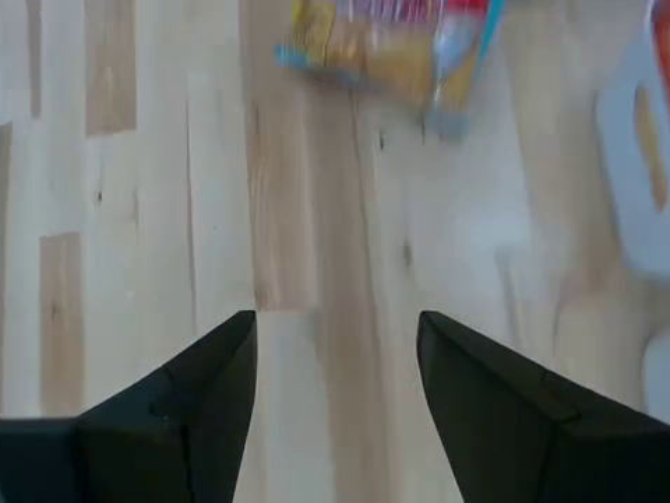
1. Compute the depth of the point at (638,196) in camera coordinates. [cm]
Around 23.4 cm.
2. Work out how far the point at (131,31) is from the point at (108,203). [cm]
I'd say 13.9 cm.
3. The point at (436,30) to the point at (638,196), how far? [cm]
Somewhere around 14.3 cm.
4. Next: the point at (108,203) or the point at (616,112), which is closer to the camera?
The closer one is the point at (616,112).
